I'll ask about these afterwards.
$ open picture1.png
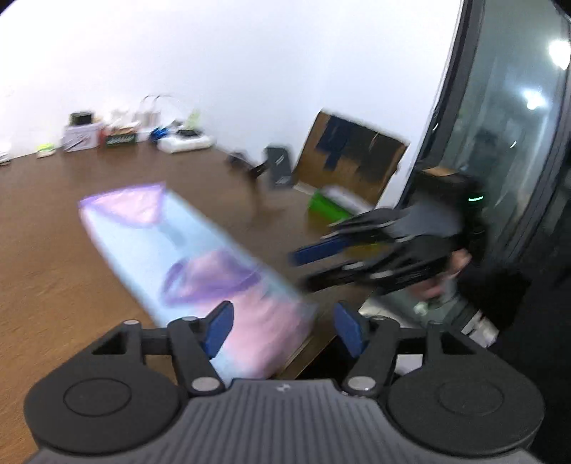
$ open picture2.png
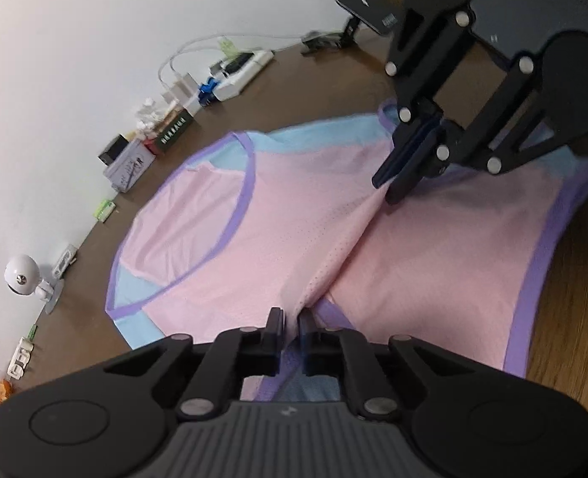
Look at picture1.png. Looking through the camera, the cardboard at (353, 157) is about 93 centimeters away.
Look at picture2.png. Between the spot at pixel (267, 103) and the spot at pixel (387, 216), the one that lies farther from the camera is the spot at pixel (267, 103).
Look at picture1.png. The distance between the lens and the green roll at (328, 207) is 51 centimeters.
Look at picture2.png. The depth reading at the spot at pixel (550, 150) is 10 centimeters.
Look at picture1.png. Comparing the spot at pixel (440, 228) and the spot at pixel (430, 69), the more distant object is the spot at pixel (430, 69).
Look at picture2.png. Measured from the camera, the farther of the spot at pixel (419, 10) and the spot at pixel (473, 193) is the spot at pixel (473, 193).
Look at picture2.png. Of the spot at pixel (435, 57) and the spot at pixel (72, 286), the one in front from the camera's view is the spot at pixel (435, 57).
